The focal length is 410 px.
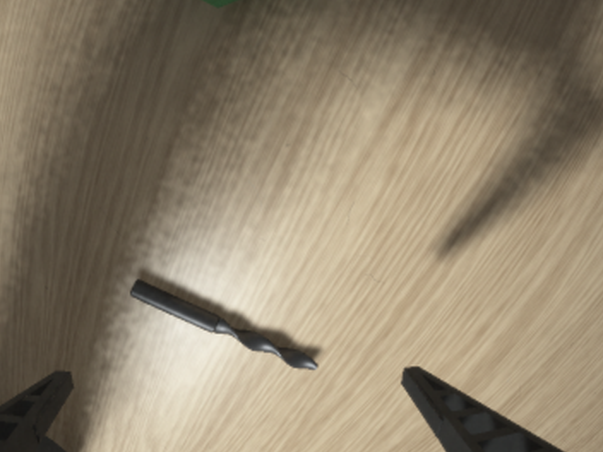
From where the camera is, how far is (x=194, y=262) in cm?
14.2

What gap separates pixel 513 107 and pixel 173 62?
10.6 centimetres

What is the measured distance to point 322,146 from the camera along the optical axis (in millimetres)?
126

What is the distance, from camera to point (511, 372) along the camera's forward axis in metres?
0.16

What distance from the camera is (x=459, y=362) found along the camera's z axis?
0.16 metres

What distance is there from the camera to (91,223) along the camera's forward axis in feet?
0.45

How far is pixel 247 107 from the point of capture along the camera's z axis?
0.12m

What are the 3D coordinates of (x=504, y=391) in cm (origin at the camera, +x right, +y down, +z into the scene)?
(9.8, 7.4, 16.8)

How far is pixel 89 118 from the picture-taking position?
0.396 ft

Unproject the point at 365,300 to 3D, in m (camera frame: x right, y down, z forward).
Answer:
(0.024, 0.027, 0.148)

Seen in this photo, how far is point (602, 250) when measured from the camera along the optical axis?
0.14 meters

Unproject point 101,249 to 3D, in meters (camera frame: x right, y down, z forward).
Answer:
(-0.073, 0.008, 0.140)

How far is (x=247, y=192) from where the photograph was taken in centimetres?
13.2
